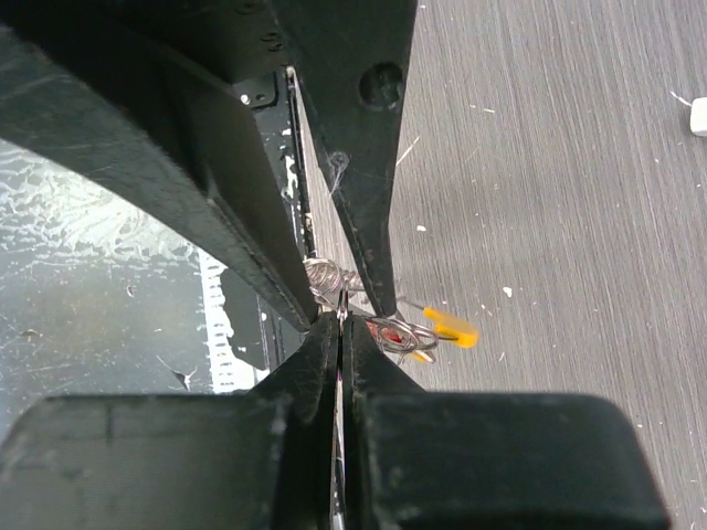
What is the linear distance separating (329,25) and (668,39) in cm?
49.8

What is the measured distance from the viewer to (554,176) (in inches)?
16.68

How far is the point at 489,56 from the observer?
0.44 meters

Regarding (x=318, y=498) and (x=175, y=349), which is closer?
(x=318, y=498)

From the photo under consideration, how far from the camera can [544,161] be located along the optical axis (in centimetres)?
42.6

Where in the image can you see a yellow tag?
(452,329)

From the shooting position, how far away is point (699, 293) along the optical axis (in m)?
0.39

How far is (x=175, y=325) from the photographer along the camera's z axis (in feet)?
1.63

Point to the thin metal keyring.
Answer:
[343, 300]

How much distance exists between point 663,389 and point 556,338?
0.10 metres

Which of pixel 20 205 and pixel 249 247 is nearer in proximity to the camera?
pixel 249 247

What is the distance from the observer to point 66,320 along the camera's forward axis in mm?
527

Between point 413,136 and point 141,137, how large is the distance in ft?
1.35

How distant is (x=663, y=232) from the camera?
402mm

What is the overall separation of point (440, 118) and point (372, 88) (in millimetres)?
406

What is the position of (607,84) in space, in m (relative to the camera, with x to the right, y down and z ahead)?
(0.252, -0.180, 0.417)

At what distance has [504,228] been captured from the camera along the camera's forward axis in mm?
431

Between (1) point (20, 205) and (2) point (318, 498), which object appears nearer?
(2) point (318, 498)

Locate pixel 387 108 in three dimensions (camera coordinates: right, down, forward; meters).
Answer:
(0.007, -0.029, 0.078)
